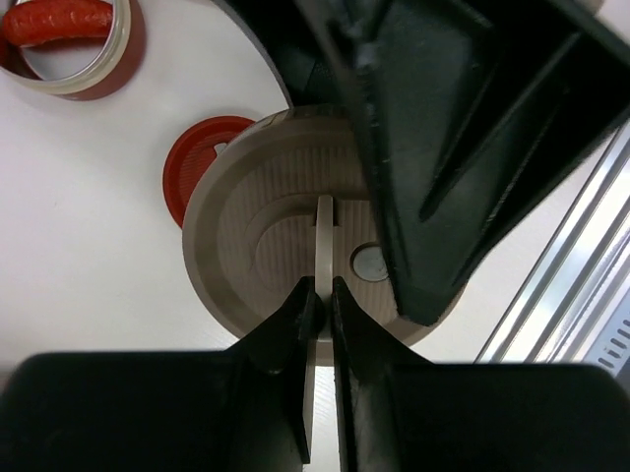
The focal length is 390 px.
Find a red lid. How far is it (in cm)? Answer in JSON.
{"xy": [191, 156], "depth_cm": 32.9}
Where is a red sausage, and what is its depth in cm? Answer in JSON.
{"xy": [31, 24], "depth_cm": 29.5}
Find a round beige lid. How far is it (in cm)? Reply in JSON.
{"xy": [252, 228], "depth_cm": 15.0}
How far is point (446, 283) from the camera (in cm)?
10.5
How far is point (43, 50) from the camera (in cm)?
32.1
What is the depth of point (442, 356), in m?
0.372
